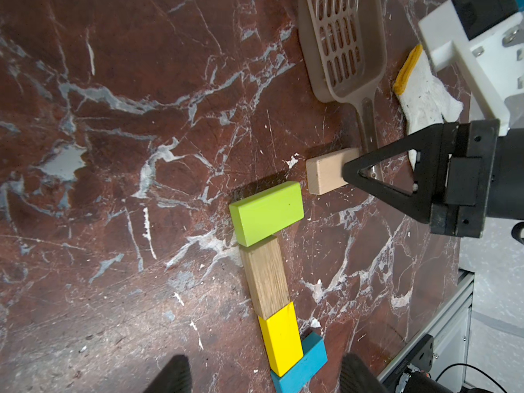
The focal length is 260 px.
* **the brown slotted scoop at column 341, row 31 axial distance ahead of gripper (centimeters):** 22.2
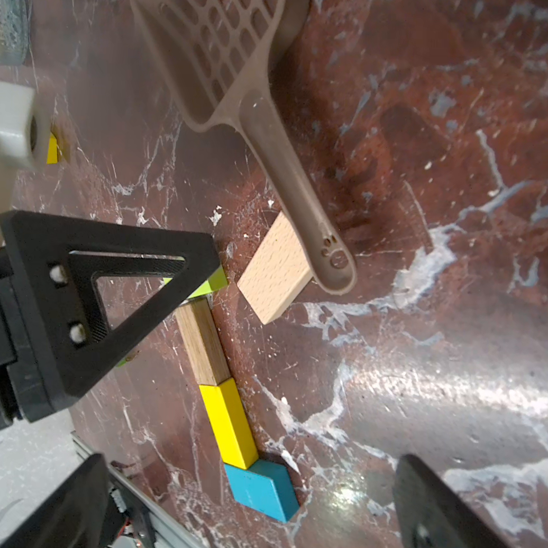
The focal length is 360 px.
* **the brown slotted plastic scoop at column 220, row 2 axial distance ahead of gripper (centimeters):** 16.3
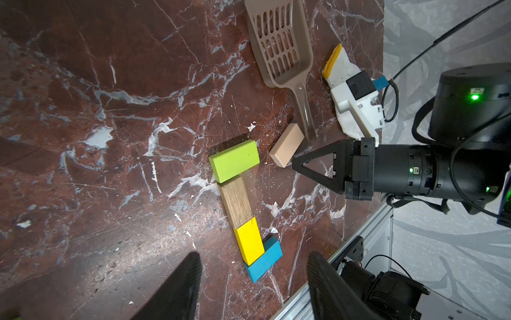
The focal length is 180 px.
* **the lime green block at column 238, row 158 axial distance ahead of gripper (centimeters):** 13.3
